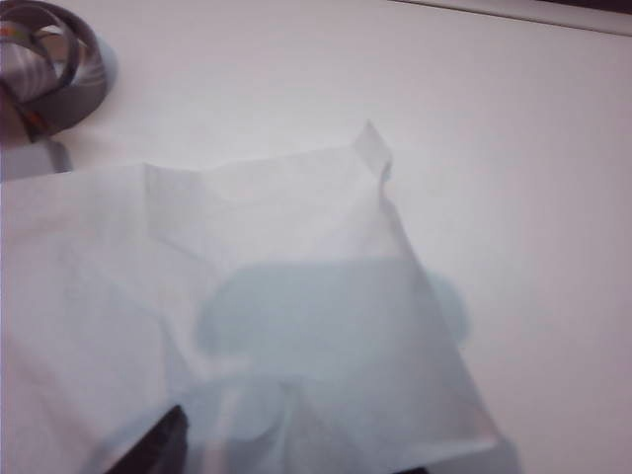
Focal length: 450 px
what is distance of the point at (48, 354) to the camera 13.8 centimeters.
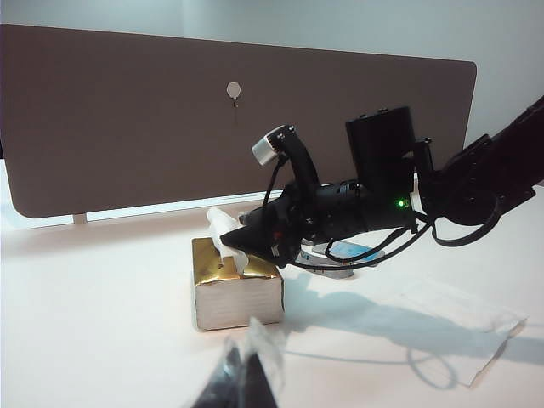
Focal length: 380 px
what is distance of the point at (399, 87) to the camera 101.4 centimeters.
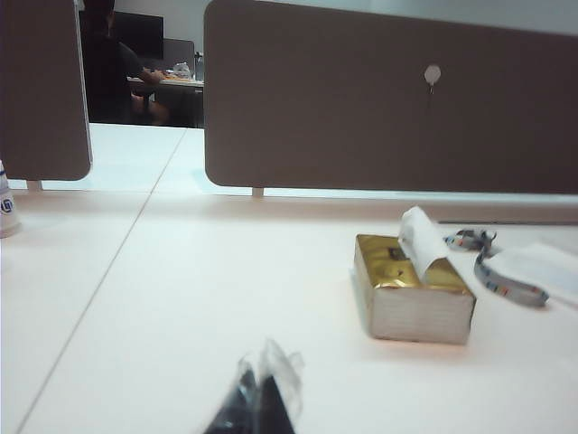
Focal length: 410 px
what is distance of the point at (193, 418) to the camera 30.7 centimeters.
